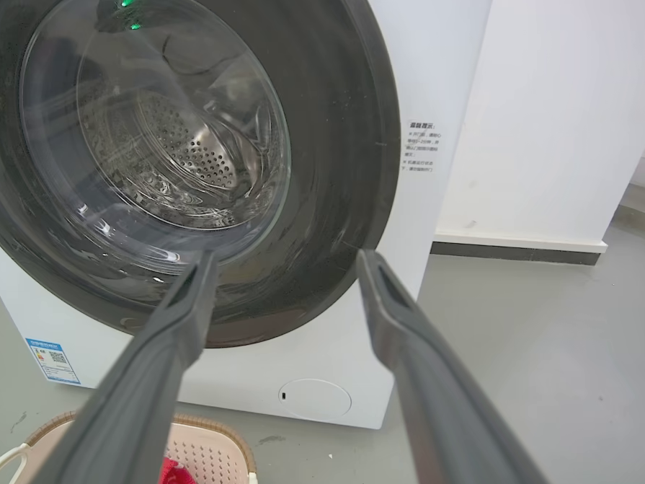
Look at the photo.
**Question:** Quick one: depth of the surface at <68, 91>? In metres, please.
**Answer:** ~0.361 metres

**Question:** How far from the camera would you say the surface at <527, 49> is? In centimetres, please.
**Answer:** ~81.9 centimetres

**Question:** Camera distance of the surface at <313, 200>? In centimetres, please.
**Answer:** ~34.7 centimetres

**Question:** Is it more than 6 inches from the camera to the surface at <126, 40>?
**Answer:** yes

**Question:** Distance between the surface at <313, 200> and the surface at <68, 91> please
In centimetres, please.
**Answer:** ~30.1 centimetres

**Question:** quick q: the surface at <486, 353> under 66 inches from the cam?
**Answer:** yes

